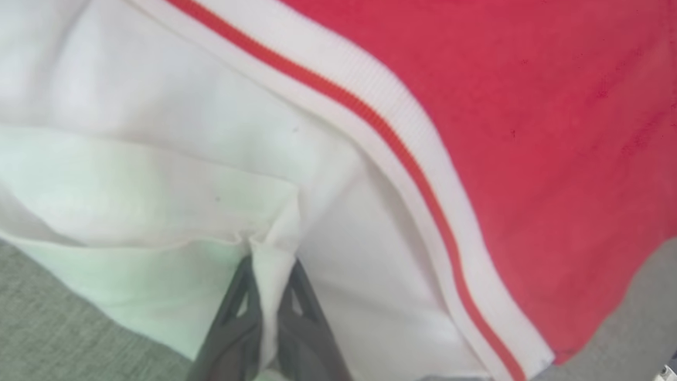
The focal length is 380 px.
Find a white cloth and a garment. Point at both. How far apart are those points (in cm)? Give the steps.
White cloth: pixel (110, 149), depth: about 8.6 cm
Garment: pixel (460, 136), depth: about 9.9 cm
Gap in the image plane: about 8.6 cm
Depth gap = 9.9 - 8.6 = 1.3 cm
Total distance = sqrt(gap in the image plane^2 + depth gap^2) = sqrt(8.6^2 + 1.3^2) = 8.7 cm
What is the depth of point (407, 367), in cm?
10.6
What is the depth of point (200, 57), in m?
0.09
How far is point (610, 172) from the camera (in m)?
0.11
